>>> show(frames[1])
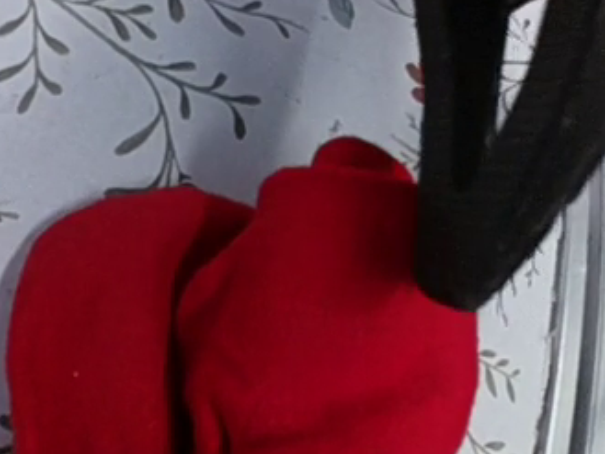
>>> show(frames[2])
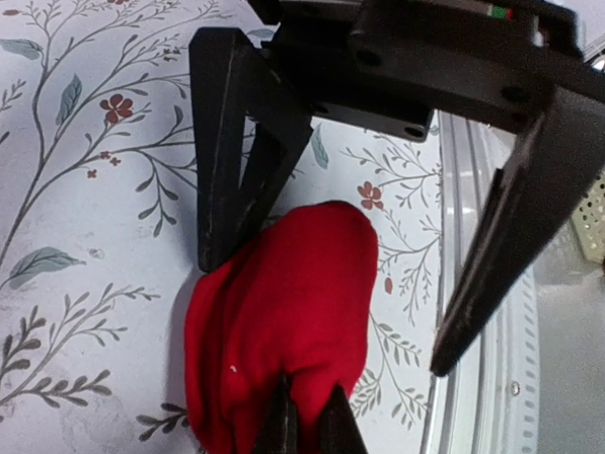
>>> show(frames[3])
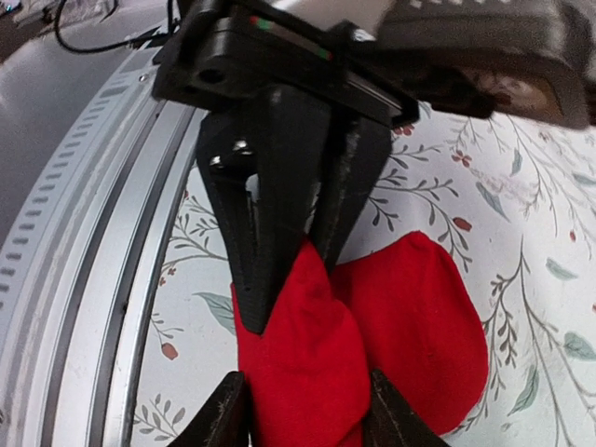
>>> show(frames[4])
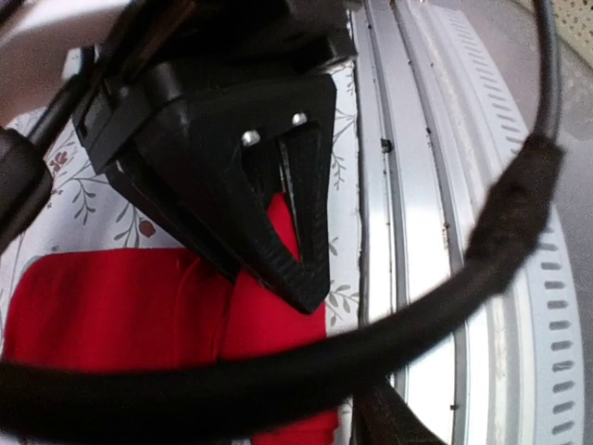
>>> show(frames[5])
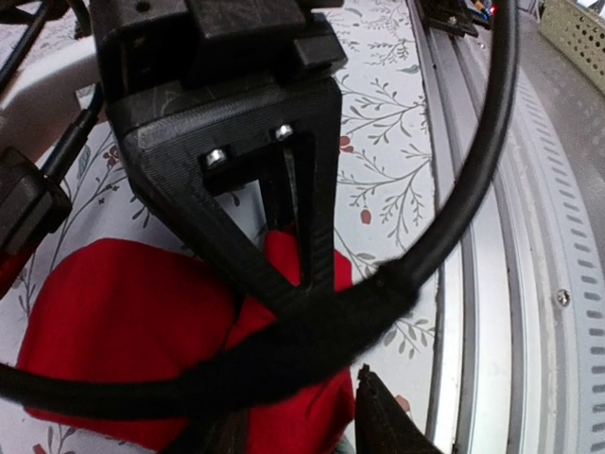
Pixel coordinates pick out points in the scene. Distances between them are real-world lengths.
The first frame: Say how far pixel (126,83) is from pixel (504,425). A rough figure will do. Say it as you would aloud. twelve centimetres
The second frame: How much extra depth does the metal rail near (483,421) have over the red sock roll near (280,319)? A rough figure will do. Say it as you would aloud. seven centimetres
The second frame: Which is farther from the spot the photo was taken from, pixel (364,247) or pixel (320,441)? pixel (364,247)
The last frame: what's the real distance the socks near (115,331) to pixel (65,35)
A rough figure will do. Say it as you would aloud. thirty-six centimetres
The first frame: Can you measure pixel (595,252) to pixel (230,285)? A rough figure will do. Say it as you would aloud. fourteen centimetres
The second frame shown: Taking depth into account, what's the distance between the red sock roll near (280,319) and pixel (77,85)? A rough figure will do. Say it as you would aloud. thirteen centimetres
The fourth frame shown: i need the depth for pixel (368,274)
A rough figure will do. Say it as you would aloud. thirteen centimetres
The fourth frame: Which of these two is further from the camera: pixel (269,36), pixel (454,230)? pixel (454,230)
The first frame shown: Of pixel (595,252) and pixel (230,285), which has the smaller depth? pixel (230,285)
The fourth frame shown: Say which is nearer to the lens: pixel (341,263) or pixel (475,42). pixel (341,263)
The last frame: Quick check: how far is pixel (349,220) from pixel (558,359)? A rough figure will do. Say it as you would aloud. thirteen centimetres
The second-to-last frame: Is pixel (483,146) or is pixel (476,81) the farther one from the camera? pixel (476,81)
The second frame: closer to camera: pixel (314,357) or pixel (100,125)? pixel (314,357)
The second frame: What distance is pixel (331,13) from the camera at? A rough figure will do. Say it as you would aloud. nine centimetres
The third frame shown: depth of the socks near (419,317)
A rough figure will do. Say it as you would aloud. eleven centimetres
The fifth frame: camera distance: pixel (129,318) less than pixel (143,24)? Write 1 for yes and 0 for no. 0
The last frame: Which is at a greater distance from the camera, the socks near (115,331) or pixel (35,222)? the socks near (115,331)
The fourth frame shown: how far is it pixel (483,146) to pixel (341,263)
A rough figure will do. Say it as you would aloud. twelve centimetres
